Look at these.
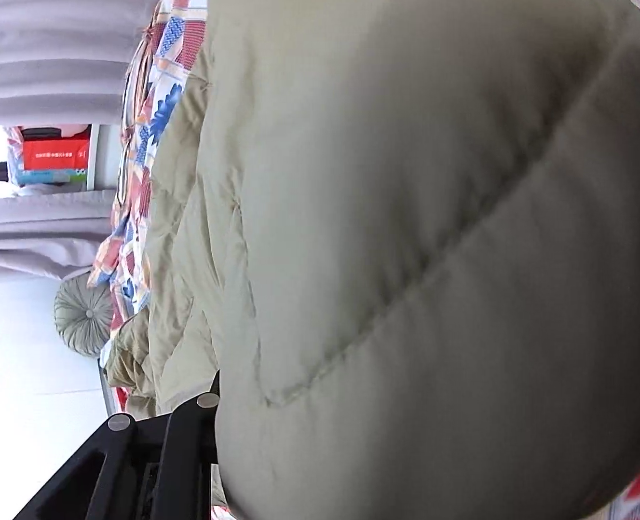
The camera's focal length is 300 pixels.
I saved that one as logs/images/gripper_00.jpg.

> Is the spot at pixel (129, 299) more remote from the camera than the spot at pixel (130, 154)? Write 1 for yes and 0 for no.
1
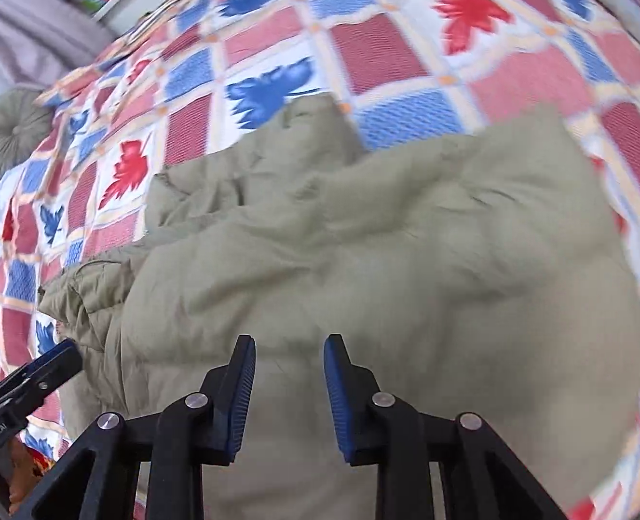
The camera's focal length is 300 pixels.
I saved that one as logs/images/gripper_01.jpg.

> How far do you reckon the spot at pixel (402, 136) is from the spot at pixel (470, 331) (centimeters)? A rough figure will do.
Roughly 18 centimetres.
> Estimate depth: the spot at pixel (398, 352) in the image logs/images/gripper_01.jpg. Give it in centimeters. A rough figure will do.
Roughly 18 centimetres.
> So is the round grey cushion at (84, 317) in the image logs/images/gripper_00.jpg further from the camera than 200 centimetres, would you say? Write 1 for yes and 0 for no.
0
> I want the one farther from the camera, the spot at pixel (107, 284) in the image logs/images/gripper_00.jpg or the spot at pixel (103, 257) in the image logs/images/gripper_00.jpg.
The spot at pixel (107, 284) in the image logs/images/gripper_00.jpg.
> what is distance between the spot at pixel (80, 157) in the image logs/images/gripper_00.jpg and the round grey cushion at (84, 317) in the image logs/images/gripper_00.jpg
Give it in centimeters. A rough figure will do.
Roughly 70 centimetres.
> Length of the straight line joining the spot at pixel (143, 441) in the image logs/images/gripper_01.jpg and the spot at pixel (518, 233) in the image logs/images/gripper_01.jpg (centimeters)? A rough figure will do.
Roughly 22 centimetres.
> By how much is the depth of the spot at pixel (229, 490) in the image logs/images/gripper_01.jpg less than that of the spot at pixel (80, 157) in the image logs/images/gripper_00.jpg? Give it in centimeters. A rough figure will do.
74 centimetres.
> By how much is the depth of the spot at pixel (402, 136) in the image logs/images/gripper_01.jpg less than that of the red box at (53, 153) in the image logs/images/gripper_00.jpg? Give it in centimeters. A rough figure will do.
57 centimetres.
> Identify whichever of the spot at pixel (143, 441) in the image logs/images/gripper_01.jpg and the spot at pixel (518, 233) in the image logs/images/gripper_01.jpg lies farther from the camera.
The spot at pixel (518, 233) in the image logs/images/gripper_01.jpg.
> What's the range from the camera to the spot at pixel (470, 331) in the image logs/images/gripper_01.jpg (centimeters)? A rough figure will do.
Roughly 17 centimetres.
